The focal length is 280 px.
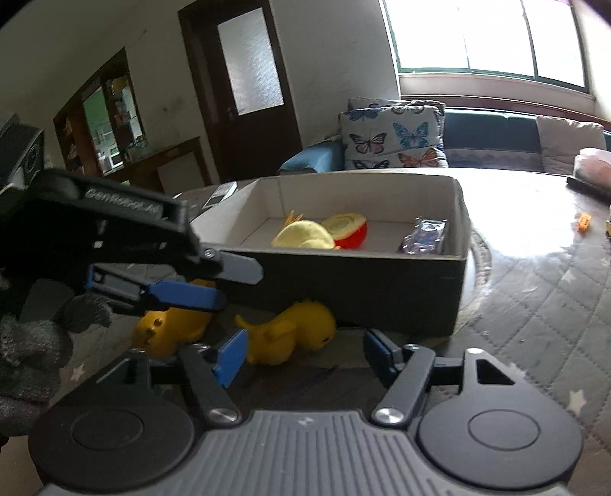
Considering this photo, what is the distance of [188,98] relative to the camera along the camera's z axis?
2.084 metres

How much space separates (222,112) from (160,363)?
269.6cm

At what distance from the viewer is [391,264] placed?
0.579 ft

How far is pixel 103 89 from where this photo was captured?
2.256 meters

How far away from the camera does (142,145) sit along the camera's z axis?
2304 millimetres

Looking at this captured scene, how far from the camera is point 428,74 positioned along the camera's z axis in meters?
1.858

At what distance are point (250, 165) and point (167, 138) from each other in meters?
0.920

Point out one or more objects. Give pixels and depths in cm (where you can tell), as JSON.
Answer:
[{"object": "dark wooden door", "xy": [244, 80], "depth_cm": 214.1}, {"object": "black box", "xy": [363, 290], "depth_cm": 19.8}, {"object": "grey quilted table cover", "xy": [535, 313], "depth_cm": 18.4}, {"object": "window", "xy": [489, 38]}, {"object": "half apple toy", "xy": [349, 229], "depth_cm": 29.6}, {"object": "little orange toy", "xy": [584, 221]}]

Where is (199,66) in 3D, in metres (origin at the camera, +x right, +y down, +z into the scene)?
(-0.919, -1.725, 1.915)

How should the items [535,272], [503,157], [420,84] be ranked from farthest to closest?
[420,84] > [503,157] > [535,272]

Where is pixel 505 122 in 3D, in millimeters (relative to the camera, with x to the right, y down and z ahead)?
(1277, -906, 1312)

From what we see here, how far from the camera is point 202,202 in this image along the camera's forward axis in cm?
64.1

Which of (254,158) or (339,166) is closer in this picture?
(339,166)

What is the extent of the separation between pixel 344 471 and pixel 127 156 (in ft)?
9.489

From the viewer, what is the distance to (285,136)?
2.190m

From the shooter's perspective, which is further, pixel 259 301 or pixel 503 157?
pixel 503 157

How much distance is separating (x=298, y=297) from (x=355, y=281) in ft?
0.184

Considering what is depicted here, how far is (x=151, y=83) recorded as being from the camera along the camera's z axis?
2.058 m
